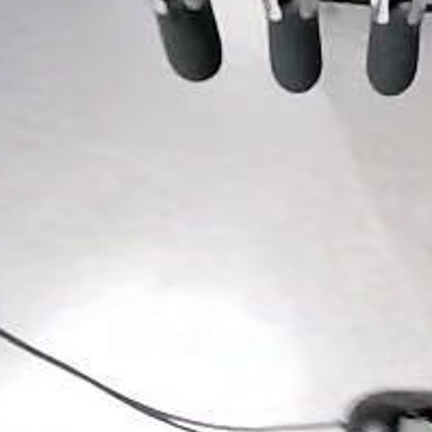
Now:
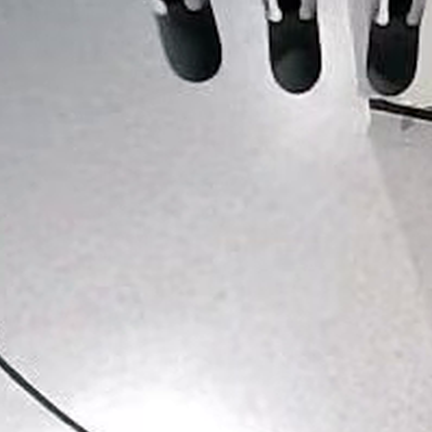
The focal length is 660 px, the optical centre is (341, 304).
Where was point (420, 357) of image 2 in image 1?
[372, 249]
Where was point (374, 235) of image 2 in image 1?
[313, 133]
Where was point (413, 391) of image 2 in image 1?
[369, 283]
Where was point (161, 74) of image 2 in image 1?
out of view
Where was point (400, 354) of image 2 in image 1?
[353, 249]
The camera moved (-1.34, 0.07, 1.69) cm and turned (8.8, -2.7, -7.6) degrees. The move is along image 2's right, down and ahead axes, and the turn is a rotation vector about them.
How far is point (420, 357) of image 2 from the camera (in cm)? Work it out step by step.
In image 1: (372, 249)
Lens distortion: small
Without the rotation = (372, 249) rotated by (-8.8, 2.7, 7.6) degrees = (404, 357)
Parallax in x = 404 − 420 = -16 px
Pixels from centre = 404 − 341 = 63 px
Depth = (focal length × move right − pixels from centre × move ahead) ÷ parallax = (660 × (-1.34) − 63 × 1.69) ÷ (-16) = (-884.4 − 106.47) ÷ (-16) = -990.87 ÷ (-16) = 61.9 cm
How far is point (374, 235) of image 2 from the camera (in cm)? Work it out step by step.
In image 1: (313, 133)
Lens distortion: small
Without the rotation = (313, 133) rotated by (-8.8, 2.7, 7.6) degrees = (360, 237)
Parallax in x = 360 − 374 = -14 px
Pixels from centre = 360 − 341 = 19 px
Depth = (focal length × move right − pixels from centre × move ahead) ÷ parallax = (660 × (-1.34) − 19 × 1.69) ÷ (-14) = (-884.4 − 32.11) ÷ (-14) = -916.51 ÷ (-14) = 65.5 cm
